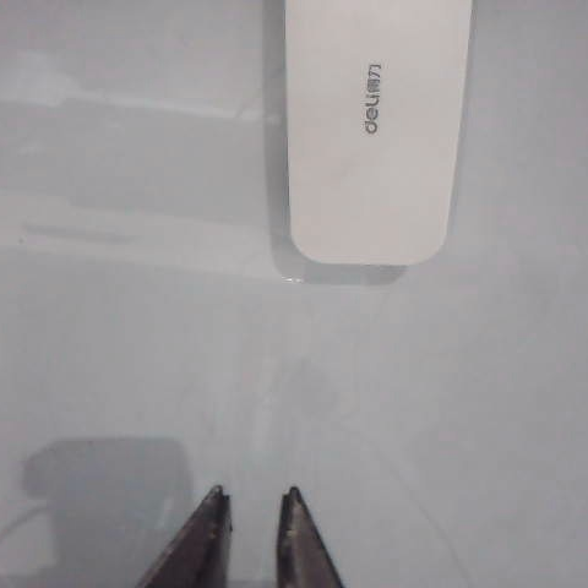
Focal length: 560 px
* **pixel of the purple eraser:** purple eraser not visible
